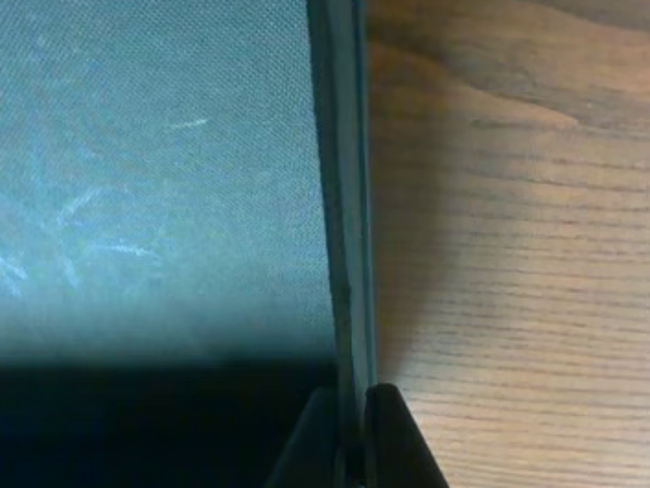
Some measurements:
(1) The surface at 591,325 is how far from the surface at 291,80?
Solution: 10.7 centimeters
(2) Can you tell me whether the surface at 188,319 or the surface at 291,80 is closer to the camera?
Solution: the surface at 291,80
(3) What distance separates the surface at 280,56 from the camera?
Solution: 12.5 centimeters
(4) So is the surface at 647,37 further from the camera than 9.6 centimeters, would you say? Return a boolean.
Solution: true
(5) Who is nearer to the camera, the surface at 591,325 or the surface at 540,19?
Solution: the surface at 540,19
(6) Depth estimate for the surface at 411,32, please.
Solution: 12.4 centimeters
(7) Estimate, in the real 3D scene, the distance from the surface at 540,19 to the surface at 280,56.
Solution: 5.5 centimeters
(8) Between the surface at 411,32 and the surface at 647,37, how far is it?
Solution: 5.0 centimeters
